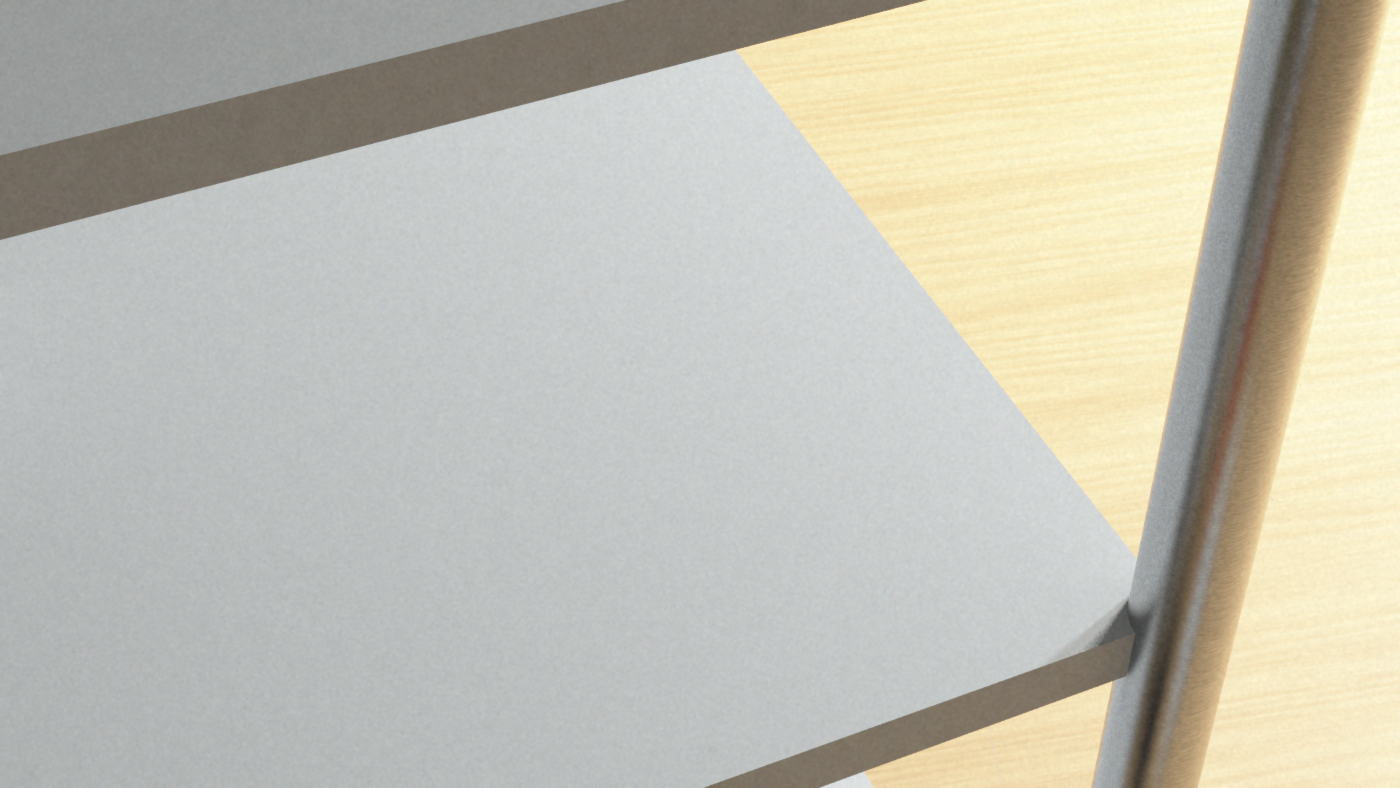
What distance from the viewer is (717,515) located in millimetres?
407

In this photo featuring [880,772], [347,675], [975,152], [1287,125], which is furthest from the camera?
[975,152]

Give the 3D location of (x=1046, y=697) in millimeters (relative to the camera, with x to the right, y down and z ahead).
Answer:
(53, 46, 391)

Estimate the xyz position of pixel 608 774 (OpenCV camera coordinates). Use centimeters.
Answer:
(-1.3, 5.5, 36.9)

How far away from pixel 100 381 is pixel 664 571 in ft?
0.337

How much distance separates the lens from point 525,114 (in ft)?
1.579

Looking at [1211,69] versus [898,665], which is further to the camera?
[1211,69]

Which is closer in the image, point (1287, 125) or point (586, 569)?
point (1287, 125)

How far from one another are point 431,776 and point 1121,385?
0.520 m

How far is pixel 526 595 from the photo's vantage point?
1.292ft

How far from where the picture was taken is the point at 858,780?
1.784ft

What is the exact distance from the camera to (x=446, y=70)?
0.264 metres

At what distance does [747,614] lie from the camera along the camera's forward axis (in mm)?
392

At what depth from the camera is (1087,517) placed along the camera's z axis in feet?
1.339

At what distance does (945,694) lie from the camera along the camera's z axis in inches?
15.00

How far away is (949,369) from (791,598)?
0.194 feet

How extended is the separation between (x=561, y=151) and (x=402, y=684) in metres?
0.129

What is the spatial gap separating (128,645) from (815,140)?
1.935ft

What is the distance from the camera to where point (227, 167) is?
10.23 inches

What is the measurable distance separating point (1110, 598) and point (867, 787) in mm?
158

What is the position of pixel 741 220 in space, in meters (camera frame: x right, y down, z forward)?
(0.007, -0.031, 0.460)

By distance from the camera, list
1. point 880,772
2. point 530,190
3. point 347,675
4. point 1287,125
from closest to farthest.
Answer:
point 1287,125 → point 347,675 → point 530,190 → point 880,772
